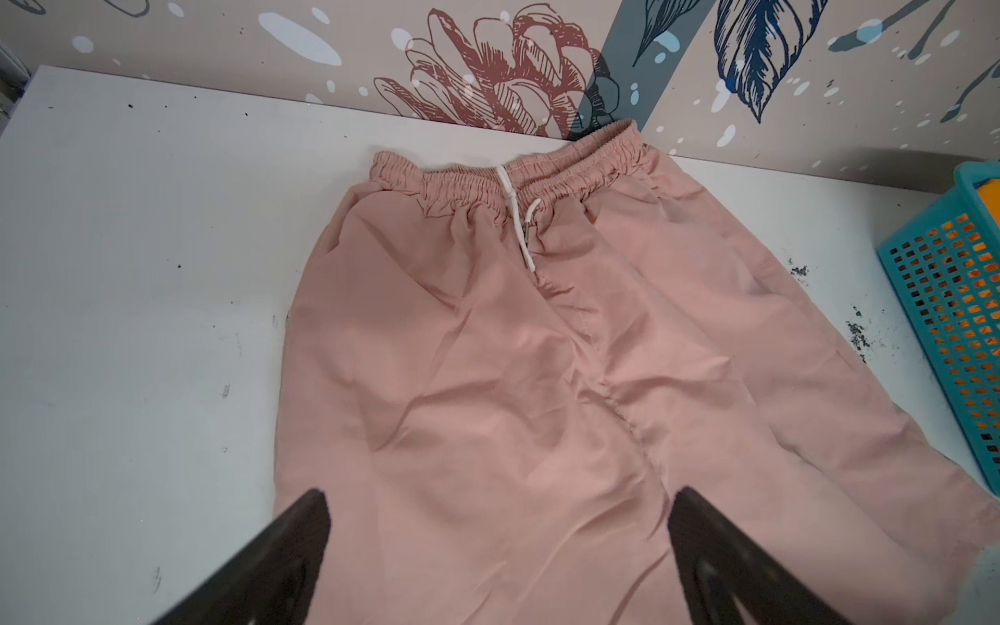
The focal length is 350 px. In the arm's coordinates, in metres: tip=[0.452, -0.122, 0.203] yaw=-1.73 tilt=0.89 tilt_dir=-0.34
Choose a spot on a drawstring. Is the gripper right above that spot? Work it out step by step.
Drawstring: pixel (521, 233)
Spot straight below the gripper: (443, 483)
Gap right in the image ≈ 0.064 m
Gap up in the image ≈ 0.202 m
Image right, in the arm's axes = (cos(yaw), sin(yaw)) = (cos(-1.73), sin(-1.73)) = (-0.159, -0.987)
Image up, in the arm's axes = (-sin(yaw), cos(yaw)) = (0.987, -0.159)
Move = gap right * image right + gap up * image up = 0.064 * (-0.159, -0.987) + 0.202 * (0.987, -0.159) = (0.189, -0.095) m
Goal = tip + move = (0.452, -0.122) + (0.189, -0.095) = (0.641, -0.217) m
Distance to move = sqrt(0.189^2 + (-0.095)^2) = 0.212 m
Lined up (within 0.02 m)? 0.212 >= 0.02, so no
